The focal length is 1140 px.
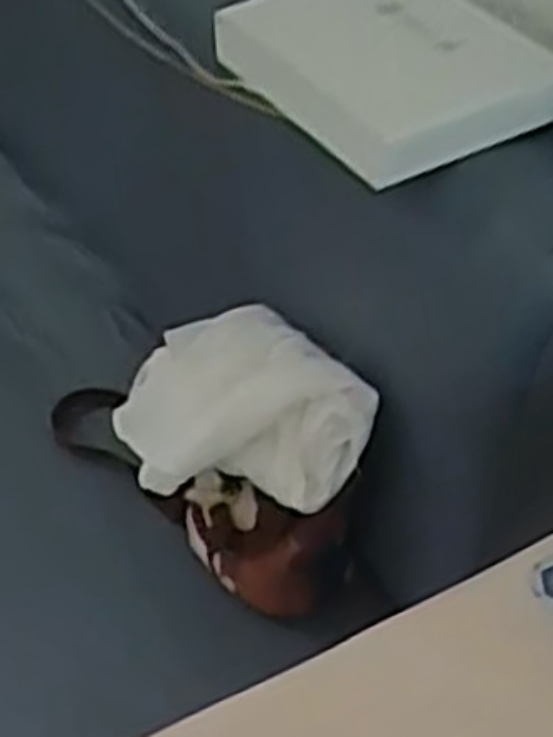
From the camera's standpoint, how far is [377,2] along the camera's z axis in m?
0.996

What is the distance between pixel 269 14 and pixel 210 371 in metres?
0.305

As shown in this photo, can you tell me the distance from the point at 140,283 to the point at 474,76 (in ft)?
2.326

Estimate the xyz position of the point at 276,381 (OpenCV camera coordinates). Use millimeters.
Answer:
(0, 13, 1022)

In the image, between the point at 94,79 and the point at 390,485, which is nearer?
the point at 390,485

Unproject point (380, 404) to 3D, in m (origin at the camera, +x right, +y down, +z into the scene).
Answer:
(0.088, 0.033, 0.983)

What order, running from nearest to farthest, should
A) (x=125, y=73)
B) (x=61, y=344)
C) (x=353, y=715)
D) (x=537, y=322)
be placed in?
(x=353, y=715), (x=537, y=322), (x=125, y=73), (x=61, y=344)

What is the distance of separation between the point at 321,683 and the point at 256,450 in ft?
1.297

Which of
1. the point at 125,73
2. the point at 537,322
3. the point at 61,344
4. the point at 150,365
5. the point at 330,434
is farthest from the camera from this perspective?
the point at 61,344

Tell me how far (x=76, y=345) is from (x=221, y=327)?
485 mm

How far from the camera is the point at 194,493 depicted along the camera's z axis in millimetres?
1155

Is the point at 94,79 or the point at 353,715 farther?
the point at 94,79

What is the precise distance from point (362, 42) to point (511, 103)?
17.8 centimetres

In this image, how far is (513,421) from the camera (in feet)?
3.146

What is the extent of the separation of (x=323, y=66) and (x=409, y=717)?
594 millimetres

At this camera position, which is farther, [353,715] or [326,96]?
[326,96]

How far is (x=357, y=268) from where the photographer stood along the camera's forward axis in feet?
3.779

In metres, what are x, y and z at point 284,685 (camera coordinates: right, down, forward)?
(0.006, 0.188, 0.660)

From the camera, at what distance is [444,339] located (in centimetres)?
91.9

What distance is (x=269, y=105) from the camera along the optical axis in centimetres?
104.2

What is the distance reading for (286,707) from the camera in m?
0.648

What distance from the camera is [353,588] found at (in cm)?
112.4

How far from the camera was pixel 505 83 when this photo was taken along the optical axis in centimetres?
90.5
